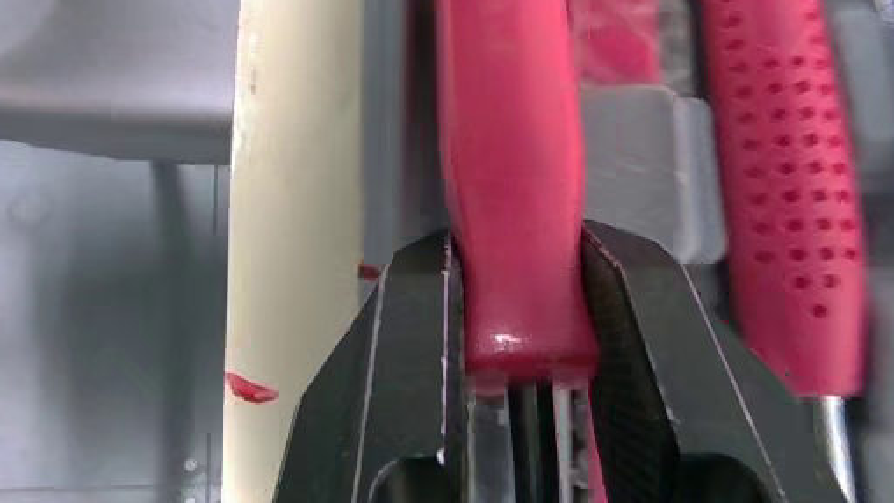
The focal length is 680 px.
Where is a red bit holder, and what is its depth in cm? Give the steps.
Location: (796, 261)
Edge pixels: (717, 123), (844, 106)
Size in the image = √((844 − 717)² + (123 − 106)²) = 128 px
Real size ≈ 2.0 cm
Depth = focal length × real size ÷ size in the image = 680 × 2.0 ÷ 128 = 10.6 cm
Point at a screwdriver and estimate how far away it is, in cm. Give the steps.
Location: (508, 115)
Edge pixels: (461, 249), (579, 238)
Size in the image = √((579 − 461)² + (249 − 238)²) = 119 px
Real size ≈ 1.5 cm
Depth = focal length × real size ÷ size in the image = 680 × 1.5 ÷ 119 = 8.6 cm
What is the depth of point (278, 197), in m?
0.140
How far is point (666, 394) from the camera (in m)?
0.061
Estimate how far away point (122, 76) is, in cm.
23.2
